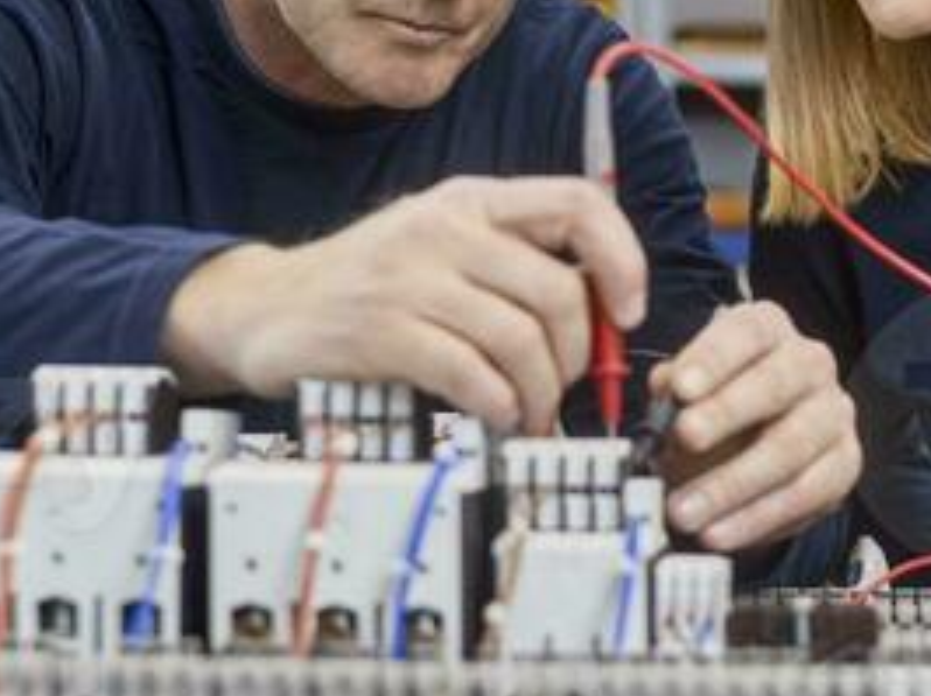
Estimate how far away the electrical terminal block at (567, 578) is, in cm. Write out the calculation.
Opposite edges: (616, 468), (616, 662)
Physical size ≈ 6.8 cm
Size in the image = 662 - 468 = 194 px
Focal length ≈ 2610 px
Depth = focal length · physical size / size in the image = 2610 · 6.8 / 194 = 91.5 cm
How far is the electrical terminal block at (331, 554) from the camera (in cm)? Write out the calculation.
Opposite edges: (207, 549), (487, 549)
Physical size ≈ 9.9 cm
Size in the image = 487 - 207 = 280 px
Depth = focal length · physical size / size in the image = 2610 · 9.9 / 280 = 92.3 cm
